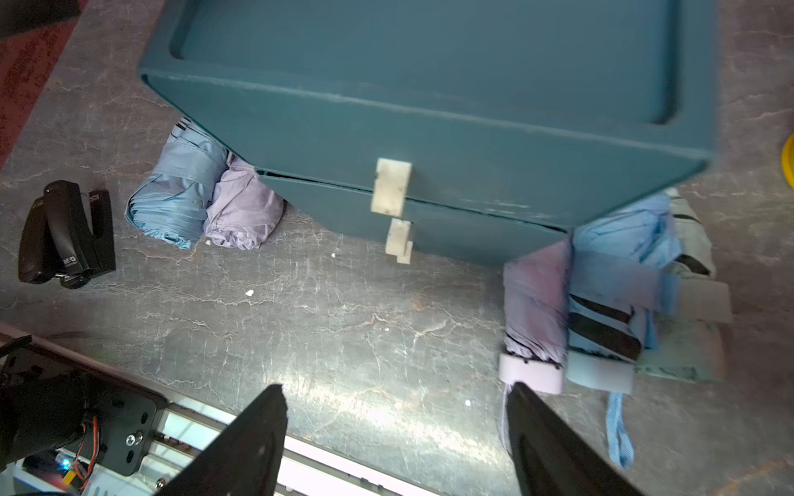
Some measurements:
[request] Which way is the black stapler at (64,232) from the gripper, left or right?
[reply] Left
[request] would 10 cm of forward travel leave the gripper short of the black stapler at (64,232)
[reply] Yep
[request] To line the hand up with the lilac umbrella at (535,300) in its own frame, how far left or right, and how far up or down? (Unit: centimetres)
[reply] 12.6 cm right and 6.5 cm down
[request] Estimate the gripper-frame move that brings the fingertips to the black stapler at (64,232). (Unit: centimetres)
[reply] 36.0 cm left, 3.8 cm down and 21.0 cm forward
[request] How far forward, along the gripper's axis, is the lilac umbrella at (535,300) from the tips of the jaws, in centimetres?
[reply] 13.9 cm
